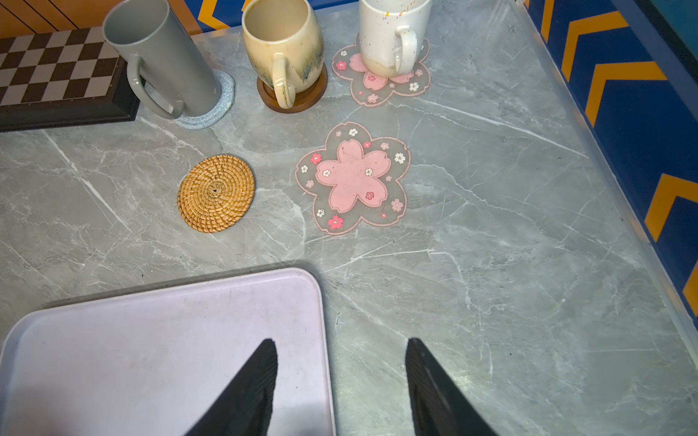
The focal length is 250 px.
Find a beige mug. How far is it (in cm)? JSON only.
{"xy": [284, 44], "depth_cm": 28.3}
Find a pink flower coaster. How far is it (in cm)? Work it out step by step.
Pixel: (352, 173)
Endpoints: (300, 186), (408, 167)
Apparent span = sqrt((408 - 300)^2 + (186 - 167)^2) = 110 px
Actual span ≈ 14.5 cm
Distance from the camera = focal length * actual span / apparent span = 250 * 14.5 / 110 = 33.0 cm
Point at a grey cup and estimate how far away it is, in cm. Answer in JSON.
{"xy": [192, 85], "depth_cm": 33.6}
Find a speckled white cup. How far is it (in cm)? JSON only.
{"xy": [391, 20], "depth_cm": 28.3}
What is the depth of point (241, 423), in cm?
6.5
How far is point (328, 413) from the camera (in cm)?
24.8
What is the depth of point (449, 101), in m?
0.351
